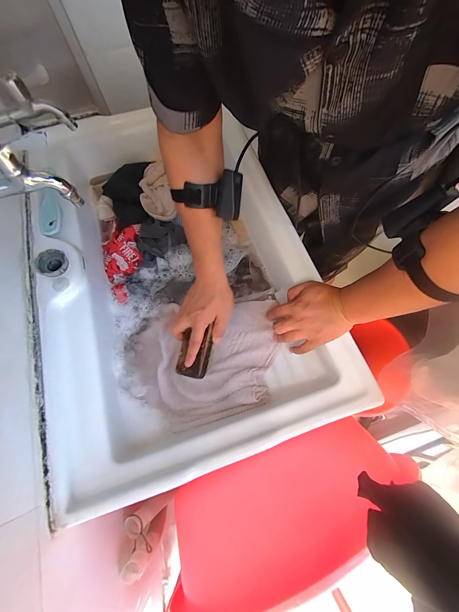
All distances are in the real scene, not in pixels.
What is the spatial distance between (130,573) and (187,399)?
0.308 metres

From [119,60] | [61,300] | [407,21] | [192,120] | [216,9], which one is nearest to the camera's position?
[407,21]

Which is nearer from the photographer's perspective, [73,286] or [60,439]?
[60,439]

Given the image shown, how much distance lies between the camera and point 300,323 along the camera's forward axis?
0.427m

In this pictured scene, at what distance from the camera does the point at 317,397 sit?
41.3cm

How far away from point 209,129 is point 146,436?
0.503m

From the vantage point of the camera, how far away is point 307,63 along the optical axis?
0.206m

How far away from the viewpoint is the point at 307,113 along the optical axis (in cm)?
27.6

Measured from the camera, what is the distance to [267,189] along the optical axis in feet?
1.835

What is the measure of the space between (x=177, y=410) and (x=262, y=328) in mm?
224

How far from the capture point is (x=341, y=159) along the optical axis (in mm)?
402

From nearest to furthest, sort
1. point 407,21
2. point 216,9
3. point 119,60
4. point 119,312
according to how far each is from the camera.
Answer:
point 407,21 < point 216,9 < point 119,312 < point 119,60

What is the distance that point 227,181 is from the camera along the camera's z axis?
1.245 ft

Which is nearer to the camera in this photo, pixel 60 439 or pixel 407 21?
pixel 407 21

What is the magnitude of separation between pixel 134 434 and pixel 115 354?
14.8 centimetres

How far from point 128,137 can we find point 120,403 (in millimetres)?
701

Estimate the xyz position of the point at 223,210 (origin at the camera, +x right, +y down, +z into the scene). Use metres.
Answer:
(-0.009, -0.148, 0.398)

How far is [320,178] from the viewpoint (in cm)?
44.9

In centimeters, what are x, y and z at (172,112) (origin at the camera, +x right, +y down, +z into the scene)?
(-7.1, -24.1, 32.1)

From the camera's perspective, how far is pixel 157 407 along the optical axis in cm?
48.3

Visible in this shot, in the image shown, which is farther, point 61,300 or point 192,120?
point 61,300

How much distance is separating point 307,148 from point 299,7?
0.270m

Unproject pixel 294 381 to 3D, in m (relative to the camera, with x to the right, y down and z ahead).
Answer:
(0.120, 0.139, 0.477)
